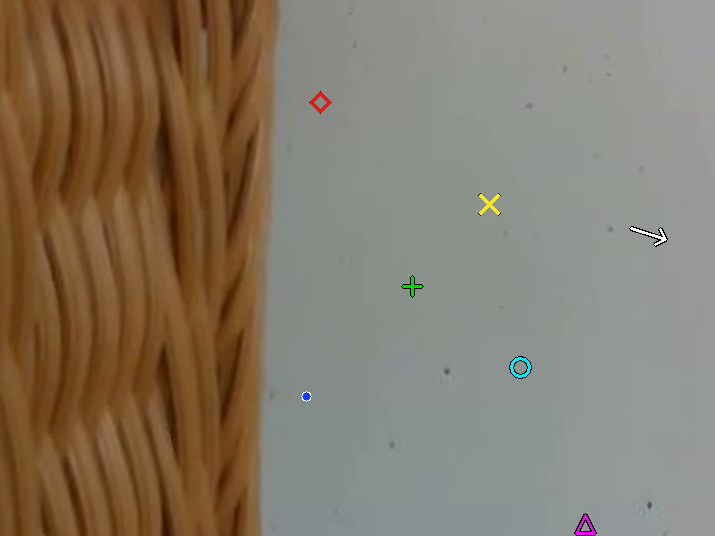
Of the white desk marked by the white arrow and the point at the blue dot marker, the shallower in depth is the white desk marked by the white arrow.
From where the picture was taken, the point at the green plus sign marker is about 274 mm away.
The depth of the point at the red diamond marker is 273 mm.
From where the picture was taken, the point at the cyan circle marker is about 267 mm away.
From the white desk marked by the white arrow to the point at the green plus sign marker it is 57 mm.
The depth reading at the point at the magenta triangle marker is 269 mm.
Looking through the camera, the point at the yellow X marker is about 261 mm away.
